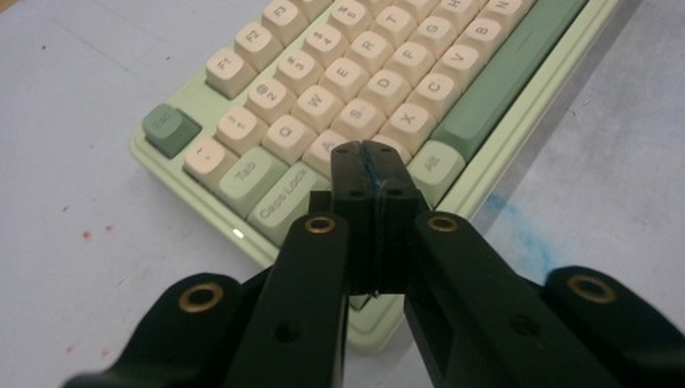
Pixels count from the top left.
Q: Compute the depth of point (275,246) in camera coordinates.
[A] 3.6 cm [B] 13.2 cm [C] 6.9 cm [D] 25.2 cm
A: B
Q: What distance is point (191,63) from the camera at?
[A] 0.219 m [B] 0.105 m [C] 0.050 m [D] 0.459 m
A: A
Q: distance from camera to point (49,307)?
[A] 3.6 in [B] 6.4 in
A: B
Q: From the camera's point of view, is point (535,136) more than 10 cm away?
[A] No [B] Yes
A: B
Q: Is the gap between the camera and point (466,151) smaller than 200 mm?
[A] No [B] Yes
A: B
